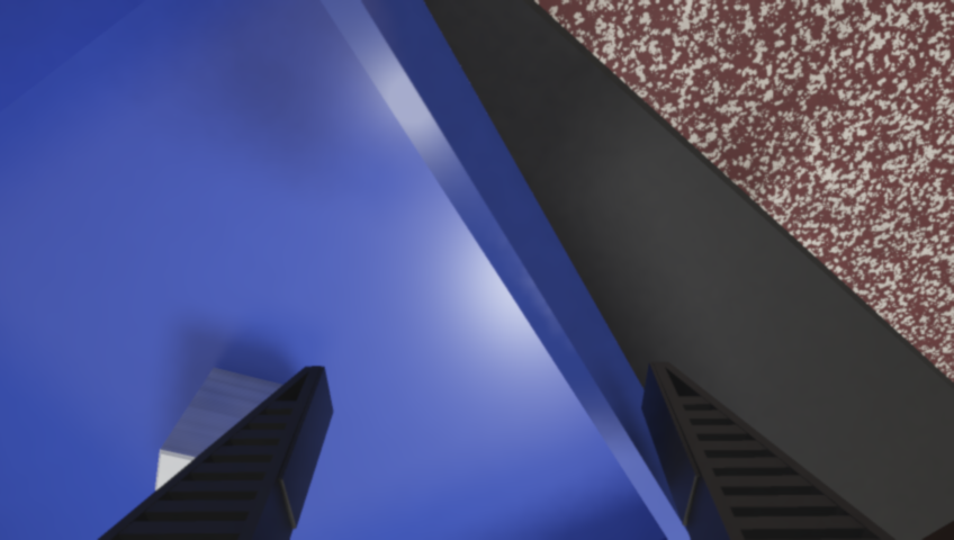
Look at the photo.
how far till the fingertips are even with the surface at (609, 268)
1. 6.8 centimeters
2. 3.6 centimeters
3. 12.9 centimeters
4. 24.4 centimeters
1

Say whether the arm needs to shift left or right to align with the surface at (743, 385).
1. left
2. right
2

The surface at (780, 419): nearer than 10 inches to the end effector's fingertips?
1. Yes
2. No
1

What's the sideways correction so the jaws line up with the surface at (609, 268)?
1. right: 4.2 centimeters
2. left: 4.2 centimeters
1

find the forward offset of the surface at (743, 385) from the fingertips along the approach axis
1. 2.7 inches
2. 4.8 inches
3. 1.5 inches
1

